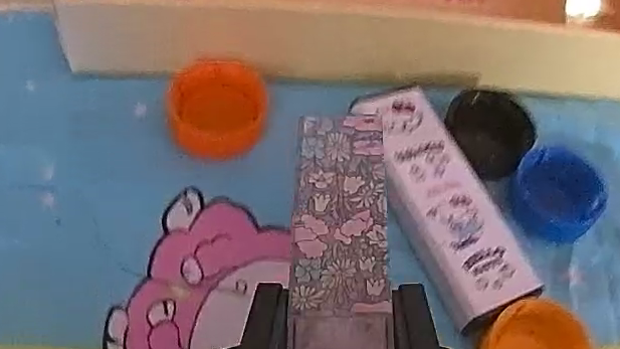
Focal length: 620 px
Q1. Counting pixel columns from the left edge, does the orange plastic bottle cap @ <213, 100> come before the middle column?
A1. yes

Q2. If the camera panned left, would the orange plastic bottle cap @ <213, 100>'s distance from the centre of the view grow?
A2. no

